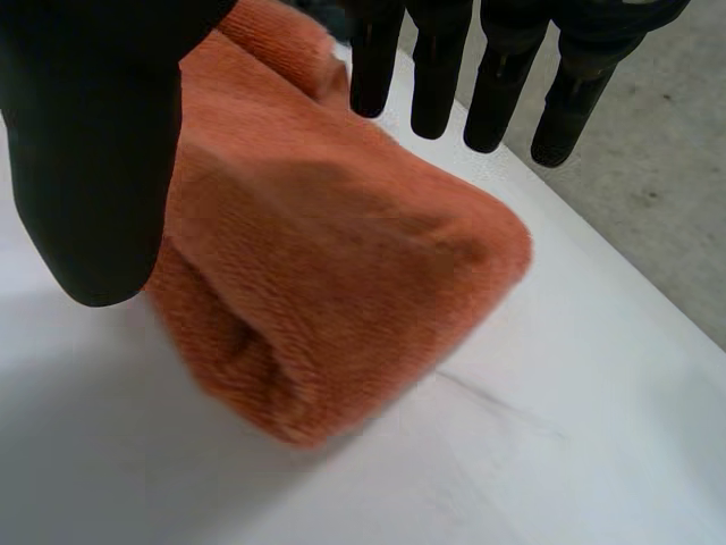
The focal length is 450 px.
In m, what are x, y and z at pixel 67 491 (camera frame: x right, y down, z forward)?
(-0.067, 0.051, 0.101)

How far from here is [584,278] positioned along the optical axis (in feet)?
1.32

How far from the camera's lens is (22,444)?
0.10 m

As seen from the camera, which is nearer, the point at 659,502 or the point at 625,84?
the point at 659,502

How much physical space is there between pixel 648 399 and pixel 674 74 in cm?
44.1

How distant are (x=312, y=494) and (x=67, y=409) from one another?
0.220 feet

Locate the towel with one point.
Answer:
(330,261)

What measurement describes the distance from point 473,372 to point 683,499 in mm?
140

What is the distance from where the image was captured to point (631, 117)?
56.5 centimetres

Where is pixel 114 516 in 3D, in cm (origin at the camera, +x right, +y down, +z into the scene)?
(-5.6, 5.7, 10.2)

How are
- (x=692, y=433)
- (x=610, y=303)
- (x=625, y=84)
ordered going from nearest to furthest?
(x=692, y=433)
(x=610, y=303)
(x=625, y=84)

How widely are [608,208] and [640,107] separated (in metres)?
0.13

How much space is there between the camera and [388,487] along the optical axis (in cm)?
13.6

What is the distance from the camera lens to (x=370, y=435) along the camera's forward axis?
0.15 metres

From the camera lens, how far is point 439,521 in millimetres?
138

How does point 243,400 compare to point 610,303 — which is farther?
point 610,303

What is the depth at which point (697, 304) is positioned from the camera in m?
0.56

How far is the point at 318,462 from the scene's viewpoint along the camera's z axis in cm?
13.0
